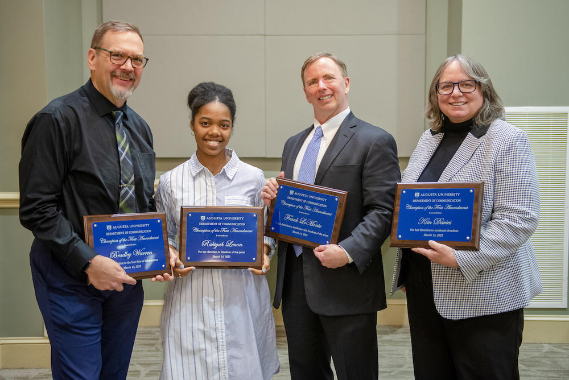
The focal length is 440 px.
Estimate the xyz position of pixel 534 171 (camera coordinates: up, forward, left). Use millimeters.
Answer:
(71, 1686, -962)

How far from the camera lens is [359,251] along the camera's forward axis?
1840 millimetres

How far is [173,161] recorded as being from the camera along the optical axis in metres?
4.22

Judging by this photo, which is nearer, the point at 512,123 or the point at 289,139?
the point at 289,139

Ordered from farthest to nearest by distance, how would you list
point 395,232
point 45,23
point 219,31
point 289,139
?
point 219,31 → point 45,23 → point 289,139 → point 395,232

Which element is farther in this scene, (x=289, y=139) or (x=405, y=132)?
(x=405, y=132)

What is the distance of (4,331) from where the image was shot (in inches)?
134

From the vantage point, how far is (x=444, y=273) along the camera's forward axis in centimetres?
176

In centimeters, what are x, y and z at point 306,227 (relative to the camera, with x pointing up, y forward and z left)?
(-16, 187, -10)

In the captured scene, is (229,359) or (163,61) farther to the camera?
(163,61)

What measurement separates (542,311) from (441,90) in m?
2.87

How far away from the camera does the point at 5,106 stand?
3.23 metres

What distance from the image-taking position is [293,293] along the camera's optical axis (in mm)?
2047

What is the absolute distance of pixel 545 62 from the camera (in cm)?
360

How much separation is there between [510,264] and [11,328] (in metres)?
3.54

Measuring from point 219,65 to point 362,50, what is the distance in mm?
1343

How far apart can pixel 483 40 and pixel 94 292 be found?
11.3 ft

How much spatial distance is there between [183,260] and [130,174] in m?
0.43

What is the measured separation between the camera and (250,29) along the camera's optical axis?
406 centimetres

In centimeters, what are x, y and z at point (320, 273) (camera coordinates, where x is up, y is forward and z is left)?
(-37, 194, -16)

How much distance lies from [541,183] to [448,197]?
2502 mm

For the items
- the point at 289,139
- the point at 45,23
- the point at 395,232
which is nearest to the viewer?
the point at 395,232

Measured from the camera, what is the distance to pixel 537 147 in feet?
11.9
